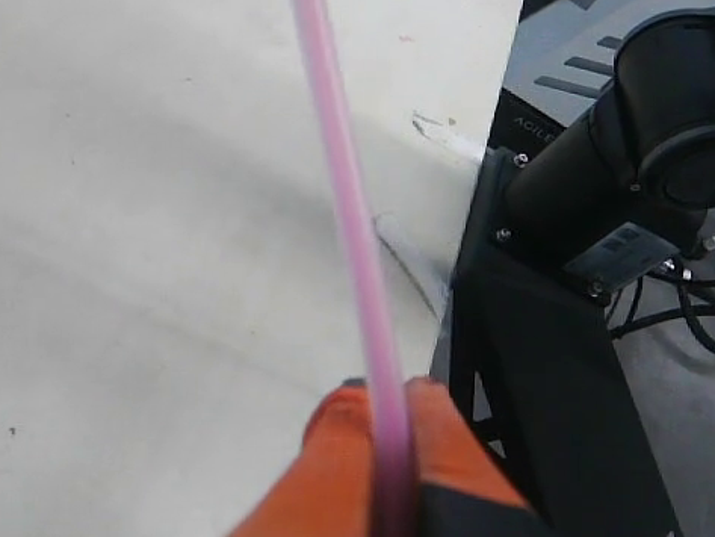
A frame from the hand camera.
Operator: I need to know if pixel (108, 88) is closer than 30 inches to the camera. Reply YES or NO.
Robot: YES
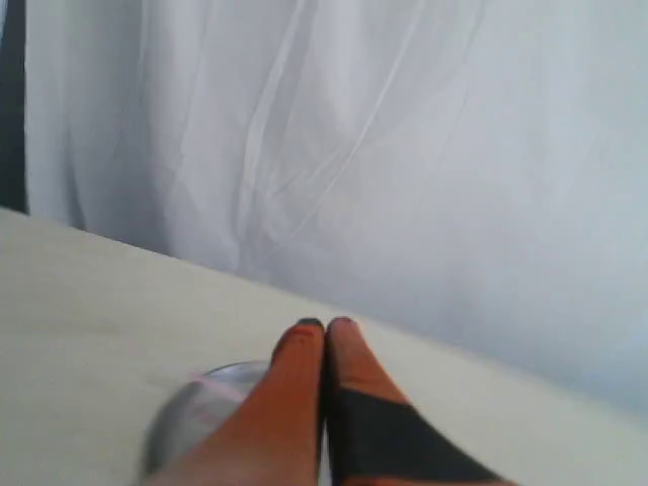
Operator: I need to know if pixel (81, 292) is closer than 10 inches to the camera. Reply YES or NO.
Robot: NO
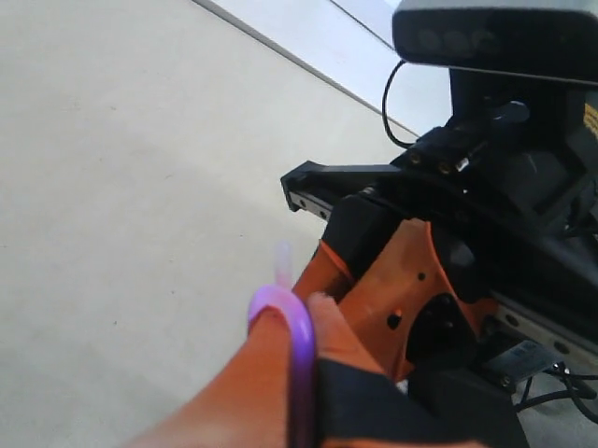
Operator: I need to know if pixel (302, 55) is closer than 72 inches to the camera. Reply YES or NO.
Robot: YES
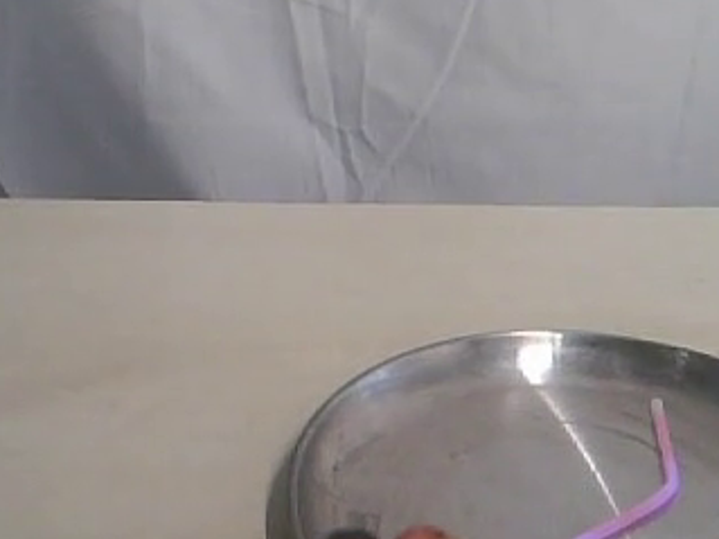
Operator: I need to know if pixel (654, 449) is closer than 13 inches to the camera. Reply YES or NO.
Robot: NO
